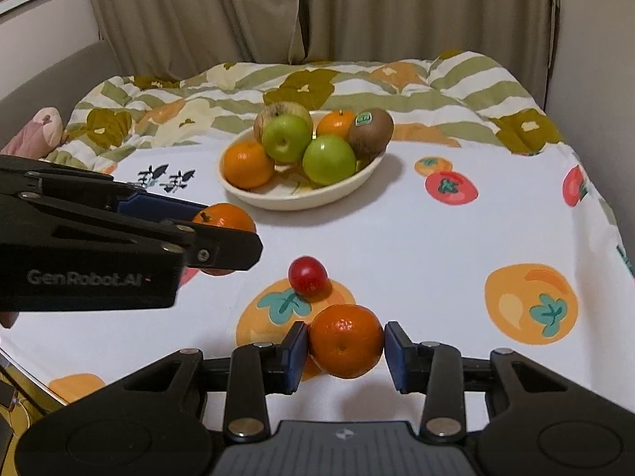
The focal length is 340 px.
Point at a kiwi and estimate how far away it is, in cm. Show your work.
Location: (372, 128)
Edge pixels: (351, 122), (387, 144)
Span in the image = sqrt((387 - 351)^2 + (144 - 122)^2) = 42 px
Real span: about 4.4 cm
Distance = focal length * real span / span in the image = 340 * 4.4 / 42 = 35.6 cm
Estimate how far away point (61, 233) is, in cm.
6.6
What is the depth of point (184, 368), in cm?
7.8
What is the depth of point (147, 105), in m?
1.123
